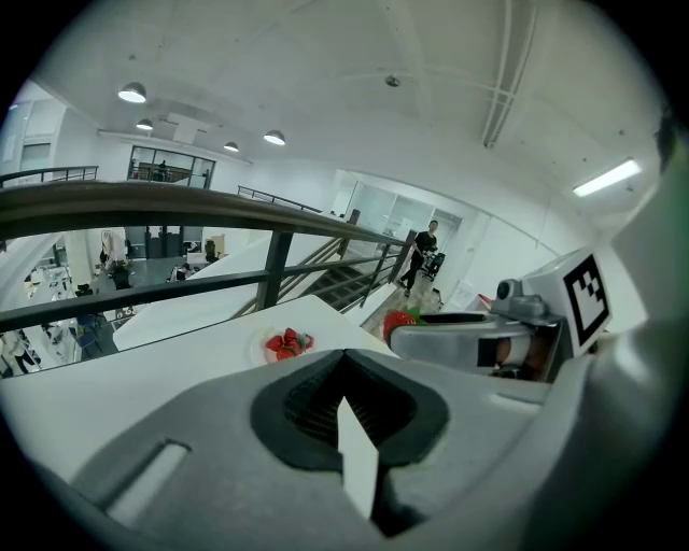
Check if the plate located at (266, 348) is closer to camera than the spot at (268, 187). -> yes
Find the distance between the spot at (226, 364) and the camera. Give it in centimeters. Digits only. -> 24
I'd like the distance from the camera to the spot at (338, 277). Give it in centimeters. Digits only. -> 357
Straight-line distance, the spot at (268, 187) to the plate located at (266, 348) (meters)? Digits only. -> 6.65
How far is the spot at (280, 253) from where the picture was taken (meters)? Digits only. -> 0.52
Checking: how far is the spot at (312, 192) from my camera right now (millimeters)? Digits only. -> 4452
